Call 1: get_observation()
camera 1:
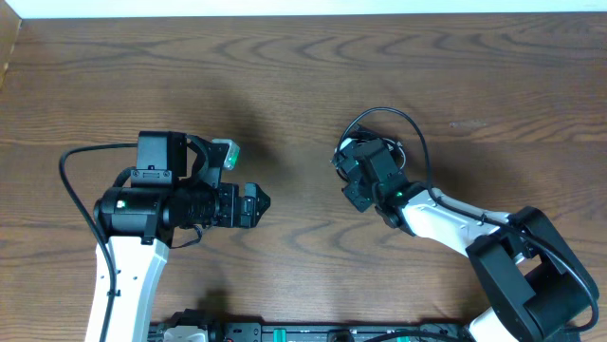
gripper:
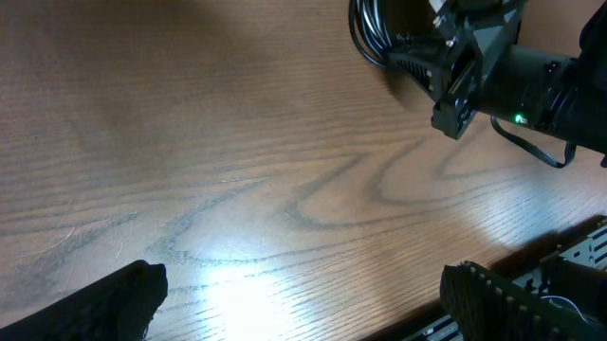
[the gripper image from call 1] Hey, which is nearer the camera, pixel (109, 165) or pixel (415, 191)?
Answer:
Pixel (109, 165).
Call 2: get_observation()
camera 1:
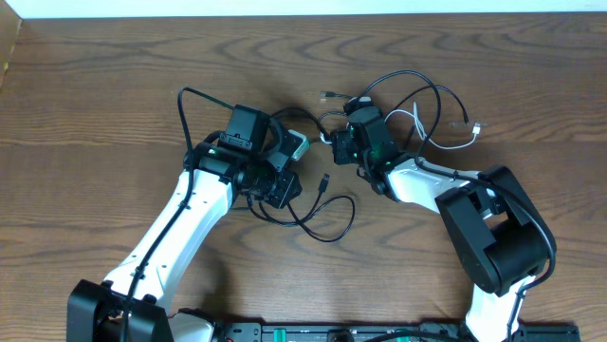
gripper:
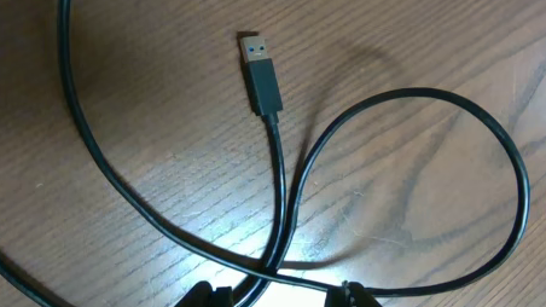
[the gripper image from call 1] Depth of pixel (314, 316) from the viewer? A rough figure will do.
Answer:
~0.31 metres.
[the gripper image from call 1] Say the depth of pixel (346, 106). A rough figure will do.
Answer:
~0.31 metres.
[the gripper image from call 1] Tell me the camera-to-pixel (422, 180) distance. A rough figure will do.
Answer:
~0.36 metres.
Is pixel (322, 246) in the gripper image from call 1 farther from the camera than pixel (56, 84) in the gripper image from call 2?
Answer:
Yep.
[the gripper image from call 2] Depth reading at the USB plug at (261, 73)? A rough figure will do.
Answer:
~0.20 metres.
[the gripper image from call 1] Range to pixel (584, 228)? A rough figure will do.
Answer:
~0.51 metres.
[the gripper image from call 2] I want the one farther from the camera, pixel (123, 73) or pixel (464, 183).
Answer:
Pixel (464, 183).
